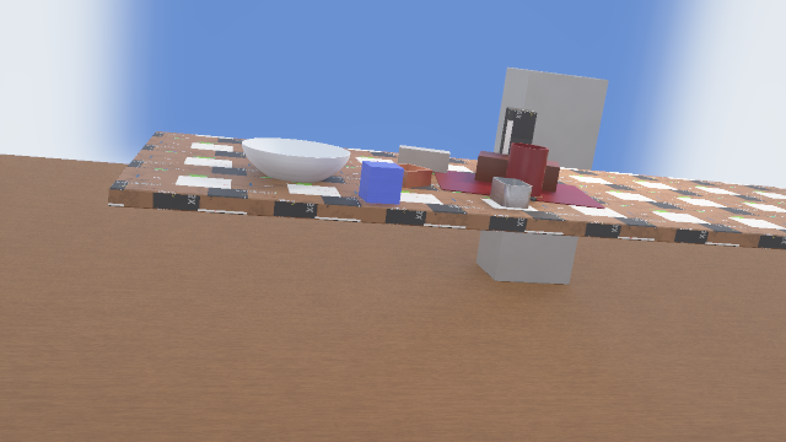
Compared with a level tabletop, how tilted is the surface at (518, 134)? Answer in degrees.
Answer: Around 90°.
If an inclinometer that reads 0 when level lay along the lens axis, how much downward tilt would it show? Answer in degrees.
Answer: Around 14°.
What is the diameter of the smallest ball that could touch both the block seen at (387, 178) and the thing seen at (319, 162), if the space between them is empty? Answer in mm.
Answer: Around 62 millimetres.
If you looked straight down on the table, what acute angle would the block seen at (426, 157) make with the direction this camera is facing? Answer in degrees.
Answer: Around 89°.
